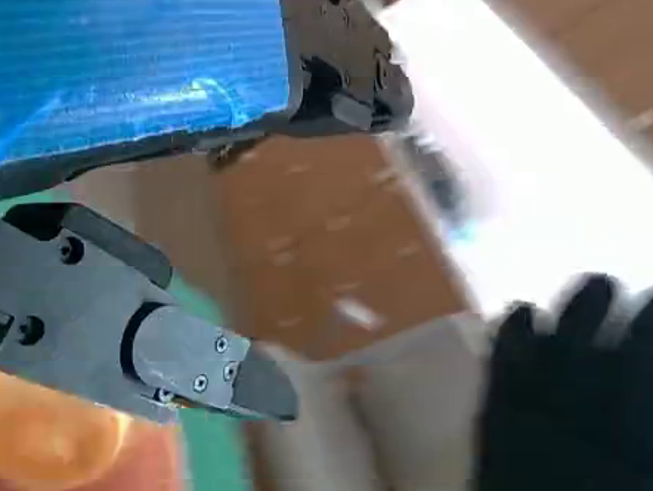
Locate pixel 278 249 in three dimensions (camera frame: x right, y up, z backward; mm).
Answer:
(-182, -13, -2177)

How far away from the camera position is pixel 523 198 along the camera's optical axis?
6.371ft

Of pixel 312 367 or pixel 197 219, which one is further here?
pixel 197 219

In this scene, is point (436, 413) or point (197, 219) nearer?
point (436, 413)

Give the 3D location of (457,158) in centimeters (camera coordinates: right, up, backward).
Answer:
(47.9, 31.9, -214.6)

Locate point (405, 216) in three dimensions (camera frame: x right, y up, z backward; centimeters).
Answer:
(26.5, 9.9, -197.3)

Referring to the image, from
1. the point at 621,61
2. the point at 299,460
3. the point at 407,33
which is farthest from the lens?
the point at 407,33

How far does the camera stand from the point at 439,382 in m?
1.449

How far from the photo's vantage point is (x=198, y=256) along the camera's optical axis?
209.0 cm

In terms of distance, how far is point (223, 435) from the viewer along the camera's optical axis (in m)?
0.516

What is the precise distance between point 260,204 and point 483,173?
0.869 metres

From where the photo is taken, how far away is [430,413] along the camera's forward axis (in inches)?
56.43

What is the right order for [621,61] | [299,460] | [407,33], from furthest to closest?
1. [407,33]
2. [621,61]
3. [299,460]

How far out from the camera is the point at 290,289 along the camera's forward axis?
2061 mm

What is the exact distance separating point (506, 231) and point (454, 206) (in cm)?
21.1

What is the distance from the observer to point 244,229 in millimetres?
2315

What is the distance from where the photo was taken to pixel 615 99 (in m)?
1.775

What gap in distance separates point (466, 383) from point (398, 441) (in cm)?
21.8

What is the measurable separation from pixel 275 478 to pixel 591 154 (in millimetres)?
1388

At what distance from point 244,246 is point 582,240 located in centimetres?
120.1

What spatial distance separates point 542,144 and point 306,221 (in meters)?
0.868

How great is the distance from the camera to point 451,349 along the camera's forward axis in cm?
146.6

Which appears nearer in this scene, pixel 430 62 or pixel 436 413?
pixel 436 413
